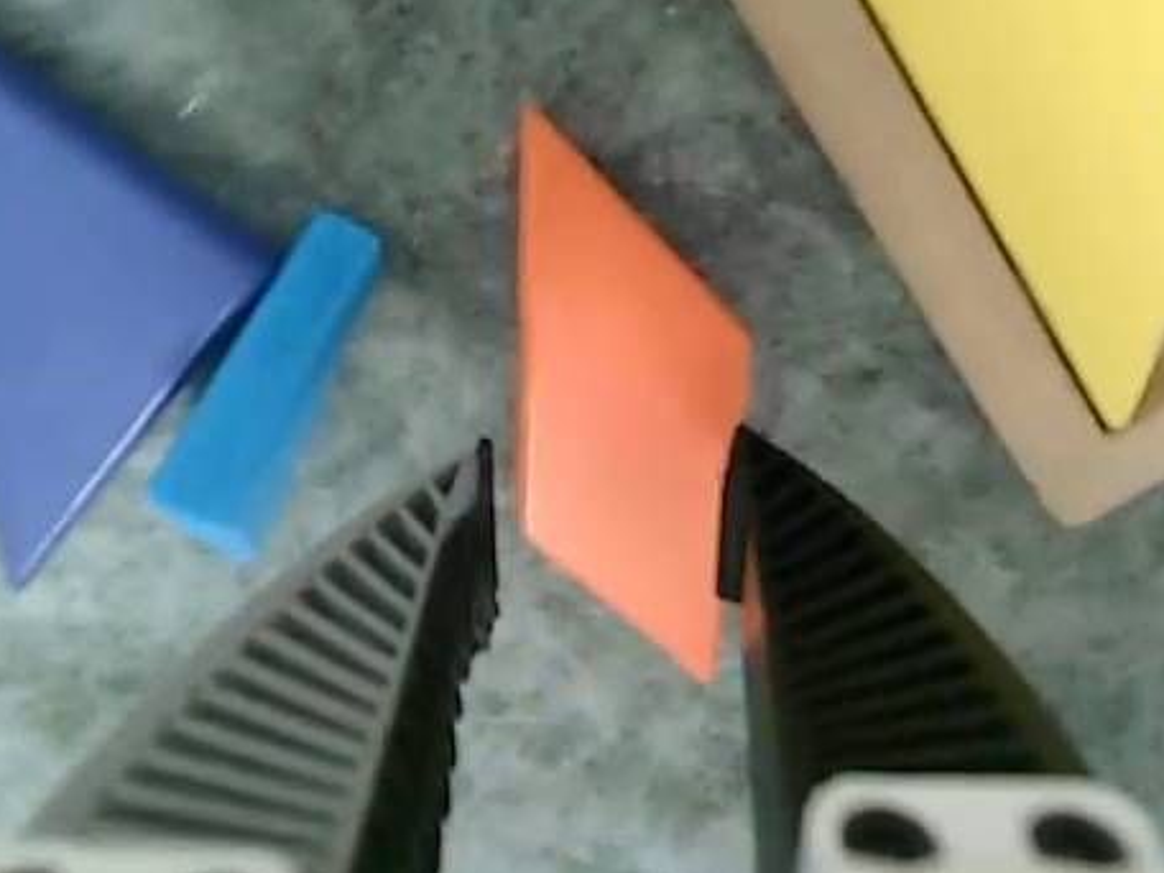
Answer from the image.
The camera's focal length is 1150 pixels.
End to end, the light-blue block spans about 4 centimeters.
The physical width of the light-blue block comes out to 1 centimeter.
The segment joining the light-blue block near [266, 379] and the blue triangle near [26, 253] has a length of 3 centimeters.
From the viewpoint of this photo, the light-blue block is 12 centimeters away.
